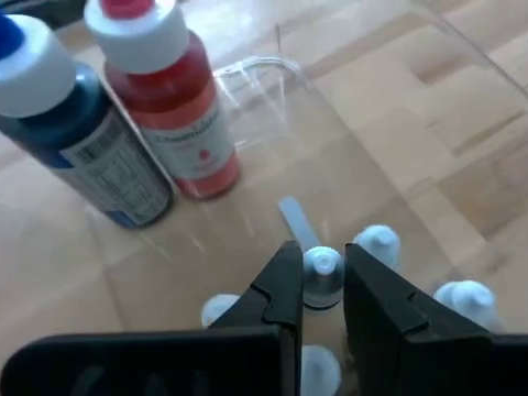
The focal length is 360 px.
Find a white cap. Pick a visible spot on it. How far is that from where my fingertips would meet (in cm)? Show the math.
Where the fingertips would meet: at (331, 263), depth ≈ 11.0 cm
White cap: at (143, 42), depth ≈ 10.2 cm
Forward = object depth - fingertip depth = 10.2 - 11.0 = -0.8 cm
Right of the fingertips ≈ -5.5 cm
Down from the fingertips ≈ -6.5 cm
Total distance = √(forward² + right² + down²) = √((-0.8)² + (-5.5)² + (-6.5)²) = 8.6 cm
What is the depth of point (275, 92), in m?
0.216
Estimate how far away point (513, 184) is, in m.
0.187
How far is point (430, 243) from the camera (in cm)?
17.3
